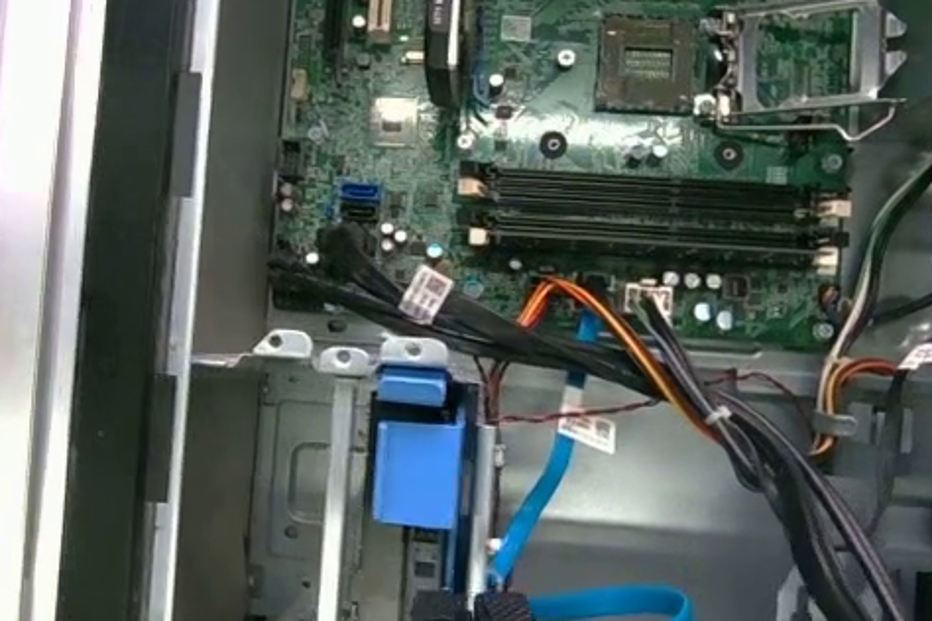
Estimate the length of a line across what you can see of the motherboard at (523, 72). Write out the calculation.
Actual span ≈ 23.5 cm
Endpoints: (292, 51), (852, 102)
Span in the image = √((852 − 292)² + (102 − 51)²) = 562 px
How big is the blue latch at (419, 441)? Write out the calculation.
Actual span ≈ 4.1 cm
Endpoints: (415, 526), (424, 367)
Span in the image = √((424 − 415)² + (526 − 367)²) = 159 px
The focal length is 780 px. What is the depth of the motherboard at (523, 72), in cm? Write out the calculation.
Distance from the camera = focal length × actual span / span in the image = 780 × 23.5 / 562 = 32.6 cm
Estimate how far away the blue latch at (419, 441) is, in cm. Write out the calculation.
Distance from the camera = focal length × actual span / span in the image = 780 × 4.1 / 159 = 20.1 cm
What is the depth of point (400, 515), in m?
0.199
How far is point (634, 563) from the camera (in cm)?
34.8
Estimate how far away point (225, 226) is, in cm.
27.2
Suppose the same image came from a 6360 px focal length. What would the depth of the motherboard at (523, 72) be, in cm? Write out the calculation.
Distance from the camera = focal length × actual span / span in the image = 6360 × 23.5 / 562 = 265.9 cm
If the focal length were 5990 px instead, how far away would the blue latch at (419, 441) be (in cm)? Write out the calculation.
Distance from the camera = focal length × actual span / span in the image = 5990 × 4.1 / 159 = 154.5 cm
